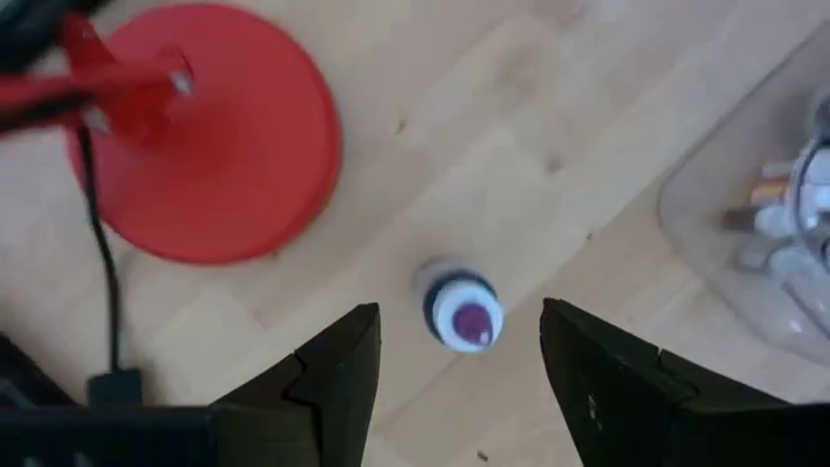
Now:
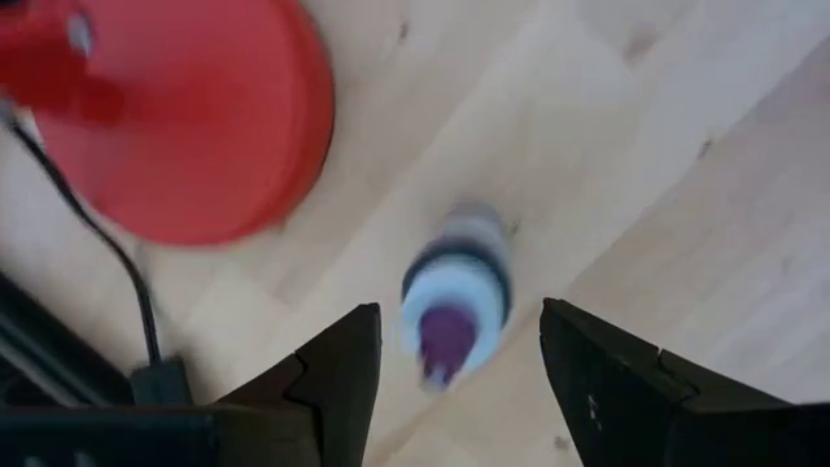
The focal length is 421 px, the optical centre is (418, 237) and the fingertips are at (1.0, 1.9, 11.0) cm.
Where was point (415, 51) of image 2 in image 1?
[408, 140]
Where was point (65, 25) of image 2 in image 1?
[172, 76]
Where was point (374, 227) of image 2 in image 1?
[357, 266]
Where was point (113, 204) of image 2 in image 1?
[128, 216]
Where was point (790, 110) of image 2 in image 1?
[637, 219]
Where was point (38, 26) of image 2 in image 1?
[137, 73]
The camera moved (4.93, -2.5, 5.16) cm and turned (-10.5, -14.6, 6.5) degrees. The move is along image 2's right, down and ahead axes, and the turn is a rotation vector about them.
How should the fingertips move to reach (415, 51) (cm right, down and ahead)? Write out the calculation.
Same point in image 1: (408, 140)
Lens distortion: small
Corrected for the turn = (408, 140) rotated by (10.5, 14.6, -6.5) degrees = (503, 46)
Parallax in x = 503 - 415 = 88 px
Pixels from centre = 503 - 418 = 85 px
Depth = (focal length * move right - pixels from centre * move ahead) / parallax = (421 * 4.93 - 85 * 5.16) / 88 = (2075.53 - 438.6) / 88 = 1636.93 / 88 = 18.6 cm
Right of the camera = (x - centre x) * depth / focal length = (415 - 418) * 18.6 / 421 = -0.1 cm
Down from the camera = (y - centre y) * depth / focal length = (51 - 237) * 18.6 / 421 = -8.2 cm
From the fingertips = (right, down, depth) - fingertips = (-0.1, -8.2, 18.6) - (1.0, 1.9, 11.0) = (-1.1, -10.1, 7.6) cm
Between the fingers? no
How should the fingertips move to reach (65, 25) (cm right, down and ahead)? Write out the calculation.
Same point in image 1: (172, 76)
Lens distortion: small
Corrected for the turn = (172, 76) rotated by (10.5, 14.6, -6.5) degrees = (267, 28)
Parallax in x = 267 - 65 = 202 px
Pixels from centre = 267 - 418 = -151 px
Depth = (focal length * move right - pixels from centre * move ahead) / parallax = (421 * 4.93 - (-151) * 5.16) / 202 = (2075.53 - (-779.16)) / 202 = 2854.69 / 202 = 14.1 cm
Right of the camera: about -12.0 cm
Down from the camera: about -7.2 cm
From the fingertips = (right, down, depth) - fingertips = (-12.0, -7.2, 14.1) - (1.0, 1.9, 11.0) = (-13.0, -9.1, 3.1) cm
Between the fingers? no
